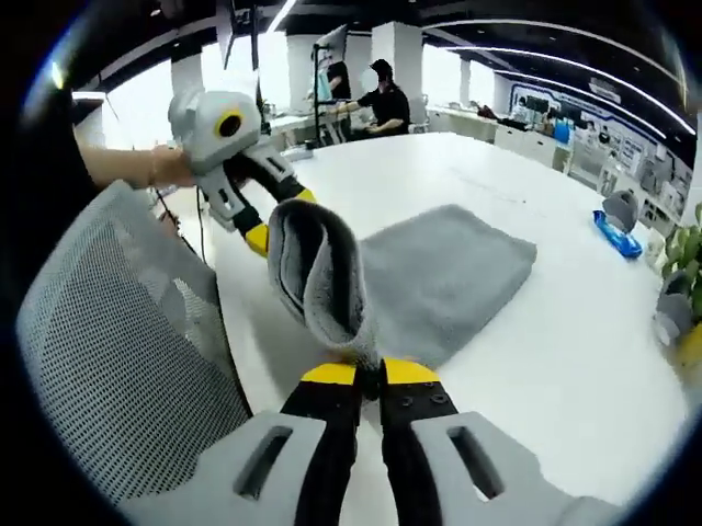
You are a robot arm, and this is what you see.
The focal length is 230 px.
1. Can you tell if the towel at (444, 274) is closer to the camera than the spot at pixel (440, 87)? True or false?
True
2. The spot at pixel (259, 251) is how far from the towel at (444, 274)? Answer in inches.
~7.9 inches
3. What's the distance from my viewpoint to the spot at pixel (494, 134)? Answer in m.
~2.288 meters
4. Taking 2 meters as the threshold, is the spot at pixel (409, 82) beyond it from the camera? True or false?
True
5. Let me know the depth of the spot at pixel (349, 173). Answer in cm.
~54.3 centimeters
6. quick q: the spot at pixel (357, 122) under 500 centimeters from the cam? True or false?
True
